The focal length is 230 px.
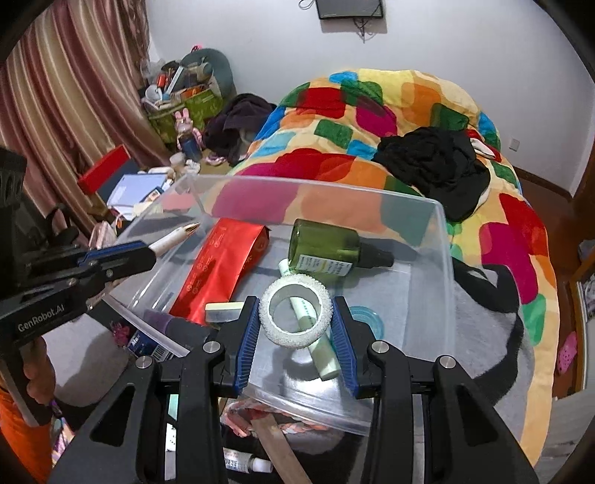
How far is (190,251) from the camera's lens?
0.25m

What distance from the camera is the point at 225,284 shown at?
19.7 cm

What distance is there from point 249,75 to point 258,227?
176.4 cm

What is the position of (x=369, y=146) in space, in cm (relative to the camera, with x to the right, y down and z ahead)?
(22.0, -28.7, 58.8)

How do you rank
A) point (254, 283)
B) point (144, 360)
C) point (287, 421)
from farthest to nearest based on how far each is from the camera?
point (254, 283) > point (287, 421) > point (144, 360)

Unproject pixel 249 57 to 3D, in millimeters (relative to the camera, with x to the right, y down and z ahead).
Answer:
(-317, -1404, 1258)

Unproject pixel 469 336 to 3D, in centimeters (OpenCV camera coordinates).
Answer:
(14.7, 7.4, 13.8)

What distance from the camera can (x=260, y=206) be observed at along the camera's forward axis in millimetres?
225

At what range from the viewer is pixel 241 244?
0.21 meters

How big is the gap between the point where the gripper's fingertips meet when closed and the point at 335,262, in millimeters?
64

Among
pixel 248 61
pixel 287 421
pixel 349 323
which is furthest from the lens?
pixel 248 61

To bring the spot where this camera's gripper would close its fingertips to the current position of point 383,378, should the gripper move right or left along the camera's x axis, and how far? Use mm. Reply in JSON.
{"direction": "right", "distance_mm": 28}

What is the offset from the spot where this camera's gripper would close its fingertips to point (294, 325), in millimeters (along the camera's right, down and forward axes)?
(0, 27, 51)

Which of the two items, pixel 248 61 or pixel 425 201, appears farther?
pixel 248 61

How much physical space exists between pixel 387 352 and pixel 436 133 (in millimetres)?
650

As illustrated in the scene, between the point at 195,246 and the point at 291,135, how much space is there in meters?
0.46

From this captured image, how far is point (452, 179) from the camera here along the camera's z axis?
43.9cm

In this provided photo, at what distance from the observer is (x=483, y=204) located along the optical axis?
1.225 ft

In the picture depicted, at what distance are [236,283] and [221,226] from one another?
0.07m

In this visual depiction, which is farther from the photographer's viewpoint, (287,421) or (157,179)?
(157,179)

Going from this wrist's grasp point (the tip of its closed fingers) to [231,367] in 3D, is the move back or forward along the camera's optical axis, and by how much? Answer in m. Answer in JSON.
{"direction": "back", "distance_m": 0.060}

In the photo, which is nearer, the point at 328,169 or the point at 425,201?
the point at 425,201

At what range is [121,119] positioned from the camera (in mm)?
1169

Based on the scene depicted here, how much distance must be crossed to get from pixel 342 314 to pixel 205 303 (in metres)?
0.13

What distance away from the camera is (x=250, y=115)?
2.661ft

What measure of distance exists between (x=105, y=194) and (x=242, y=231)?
1.02 meters

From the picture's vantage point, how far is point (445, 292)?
4.01 inches
